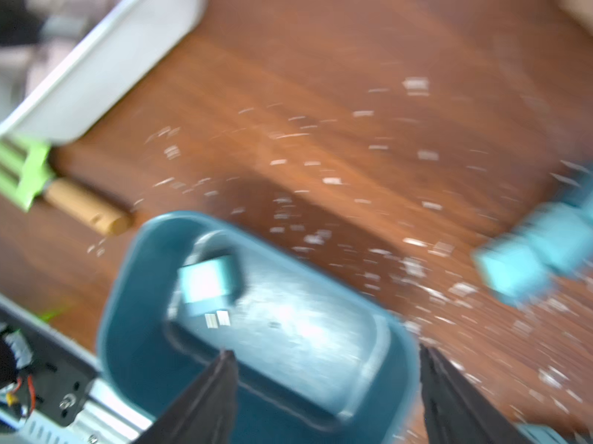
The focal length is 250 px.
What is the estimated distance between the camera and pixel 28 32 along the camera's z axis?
0.243 m

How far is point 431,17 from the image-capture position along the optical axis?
0.694 feet

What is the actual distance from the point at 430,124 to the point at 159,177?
26.9 cm

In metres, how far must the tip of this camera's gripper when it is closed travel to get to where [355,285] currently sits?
0.150

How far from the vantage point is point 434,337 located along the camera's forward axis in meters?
0.227

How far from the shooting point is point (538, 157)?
204 mm

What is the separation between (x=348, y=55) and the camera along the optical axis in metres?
0.227

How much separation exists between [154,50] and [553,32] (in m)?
0.348

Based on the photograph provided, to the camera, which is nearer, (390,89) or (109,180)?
(390,89)

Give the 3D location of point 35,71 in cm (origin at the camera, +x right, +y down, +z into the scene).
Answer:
(-24.3, -13.2, 25.7)

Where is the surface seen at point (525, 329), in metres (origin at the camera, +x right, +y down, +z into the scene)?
(0.214, 0.094, 0.215)

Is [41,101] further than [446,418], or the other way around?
[41,101]

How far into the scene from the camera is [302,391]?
256 millimetres

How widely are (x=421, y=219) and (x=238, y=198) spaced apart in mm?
176

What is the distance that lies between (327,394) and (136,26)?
34.6 centimetres

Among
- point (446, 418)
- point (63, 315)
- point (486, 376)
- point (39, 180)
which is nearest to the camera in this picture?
point (446, 418)

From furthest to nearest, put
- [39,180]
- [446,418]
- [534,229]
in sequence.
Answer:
[39,180]
[534,229]
[446,418]

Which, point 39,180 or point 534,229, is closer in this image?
point 534,229

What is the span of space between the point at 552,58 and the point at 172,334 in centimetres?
43.1

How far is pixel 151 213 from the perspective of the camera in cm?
27.3

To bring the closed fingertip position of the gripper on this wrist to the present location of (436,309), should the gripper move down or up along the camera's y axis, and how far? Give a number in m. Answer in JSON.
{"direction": "down", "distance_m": 0.026}

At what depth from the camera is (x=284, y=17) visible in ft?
0.778

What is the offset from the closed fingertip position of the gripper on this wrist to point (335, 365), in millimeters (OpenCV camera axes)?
(32, 84, 153)

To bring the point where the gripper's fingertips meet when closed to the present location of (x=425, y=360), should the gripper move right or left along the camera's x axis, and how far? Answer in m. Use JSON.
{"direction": "right", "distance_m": 0.039}

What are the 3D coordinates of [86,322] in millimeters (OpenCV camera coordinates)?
(-230, 103, 295)

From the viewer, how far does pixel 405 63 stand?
21.7 centimetres

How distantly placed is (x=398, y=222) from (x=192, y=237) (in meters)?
0.199
